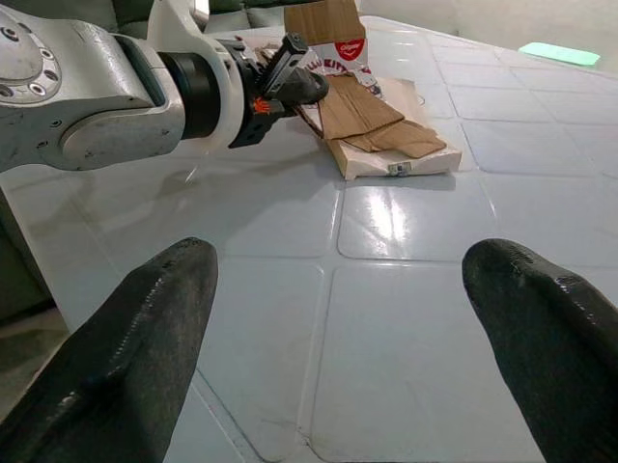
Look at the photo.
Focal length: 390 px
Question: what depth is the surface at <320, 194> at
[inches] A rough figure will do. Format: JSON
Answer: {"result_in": 11}

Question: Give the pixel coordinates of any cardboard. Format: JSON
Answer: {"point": [372, 120]}

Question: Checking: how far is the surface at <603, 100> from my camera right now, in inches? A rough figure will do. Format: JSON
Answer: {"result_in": 18}

